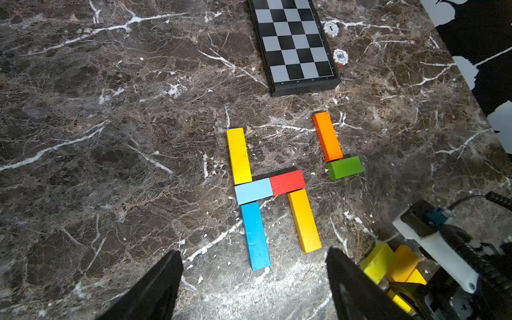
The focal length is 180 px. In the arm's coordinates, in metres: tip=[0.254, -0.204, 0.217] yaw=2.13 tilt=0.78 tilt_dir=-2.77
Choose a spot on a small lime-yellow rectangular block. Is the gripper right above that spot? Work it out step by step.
Small lime-yellow rectangular block: at (376, 264)
Spot straight below the gripper: (229, 227)
Error right in the image ≈ 0.241 m
Error up in the image ≈ -0.058 m
Image right, in the arm's axes = (cos(yaw), sin(yaw)) = (cos(2.13), sin(2.13)) = (-0.531, 0.848)
Image up, in the arm's axes = (-sin(yaw), cos(yaw)) = (-0.848, -0.531)
Move = error right × image right + error up × image up = 0.241 × (-0.531, 0.848) + (-0.058) × (-0.848, -0.531) = (-0.079, 0.235) m
Goal = tip + move = (0.254, -0.204) + (-0.079, 0.235) = (0.175, 0.031) m
Distance to move = √((-0.079)² + 0.235²) = 0.248 m
Lined up (within 0.02 m)? 0.248 ≥ 0.02, so no
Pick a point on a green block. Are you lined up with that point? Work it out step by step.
Green block: at (345, 167)
Spot straight below the gripper: (229, 227)
Error right in the image ≈ 0.208 m
Error up in the image ≈ 0.095 m
Image right, in the arm's axes = (cos(yaw), sin(yaw)) = (cos(2.13), sin(2.13)) = (-0.531, 0.848)
Image up, in the arm's axes = (-sin(yaw), cos(yaw)) = (-0.848, -0.531)
Move = error right × image right + error up × image up = 0.208 × (-0.531, 0.848) + 0.095 × (-0.848, -0.531) = (-0.191, 0.126) m
Goal = tip + move = (0.254, -0.204) + (-0.191, 0.126) = (0.063, -0.078) m
Distance to move = √((-0.191)² + 0.126²) = 0.229 m
Lined up (within 0.02 m)? 0.229 ≥ 0.02, so no
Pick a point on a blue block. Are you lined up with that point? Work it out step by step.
Blue block: at (251, 216)
Spot straight below the gripper: (229, 227)
Error right in the image ≈ 0.033 m
Error up in the image ≈ 0.016 m
Image right, in the arm's axes = (cos(yaw), sin(yaw)) = (cos(2.13), sin(2.13)) = (-0.531, 0.848)
Image up, in the arm's axes = (-sin(yaw), cos(yaw)) = (-0.848, -0.531)
Move = error right × image right + error up × image up = 0.033 × (-0.531, 0.848) + 0.016 × (-0.848, -0.531) = (-0.031, 0.019) m
Goal = tip + move = (0.254, -0.204) + (-0.031, 0.019) = (0.223, -0.185) m
Distance to move = √((-0.031)² + 0.019²) = 0.036 m
Lined up (within 0.02 m)? 0.036 ≥ 0.02, so no
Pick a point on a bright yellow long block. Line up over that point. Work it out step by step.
Bright yellow long block: at (297, 197)
Spot straight below the gripper: (229, 227)
Error right in the image ≈ 0.111 m
Error up in the image ≈ 0.044 m
Image right, in the arm's axes = (cos(yaw), sin(yaw)) = (cos(2.13), sin(2.13)) = (-0.531, 0.848)
Image up, in the arm's axes = (-sin(yaw), cos(yaw)) = (-0.848, -0.531)
Move = error right × image right + error up × image up = 0.111 × (-0.531, 0.848) + 0.044 × (-0.848, -0.531) = (-0.096, 0.071) m
Goal = tip + move = (0.254, -0.204) + (-0.096, 0.071) = (0.158, -0.133) m
Distance to move = √((-0.096)² + 0.071²) = 0.119 m
Lined up to begin with (within 0.02 m)? 0.119 ≥ 0.02, so no
